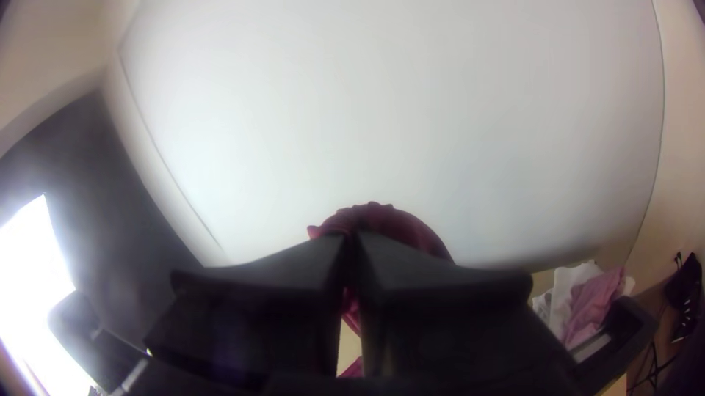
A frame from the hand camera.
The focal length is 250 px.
How far back from the lens is point (463, 166)?
Options: 0.845 m | 0.532 m
Answer: 0.532 m
What's the depth of point (277, 171) in this frame?
Options: 0.732 m | 0.393 m | 0.211 m | 0.113 m
Answer: 0.732 m
depth of point (423, 89)
Options: 0.931 m | 0.482 m
Answer: 0.482 m
need distance point (513, 125) to point (568, 186)
Options: 0.057 m | 0.117 m | 0.239 m
Answer: 0.239 m
Need to know the nearer one: point (521, 226) or point (449, 78).
Options: point (521, 226) | point (449, 78)
Answer: point (449, 78)
